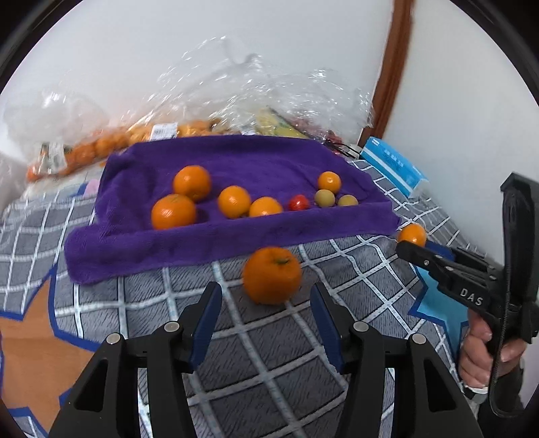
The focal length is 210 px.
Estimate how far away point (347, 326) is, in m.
0.08
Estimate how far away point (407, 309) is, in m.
0.16
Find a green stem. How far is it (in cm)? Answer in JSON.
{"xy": [282, 261], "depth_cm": 14.1}
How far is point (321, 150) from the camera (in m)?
0.35
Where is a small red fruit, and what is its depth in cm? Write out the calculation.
Position in the image: (299, 202)
Edges: (288, 203), (308, 201)
Size in the image = sqrt((308 - 288)^2 + (203 - 201)^2) = 20 px
True size: about 2.2 cm
Depth = focal length * true size / size in the image = 210 * 2.2 / 20 = 23.1 cm
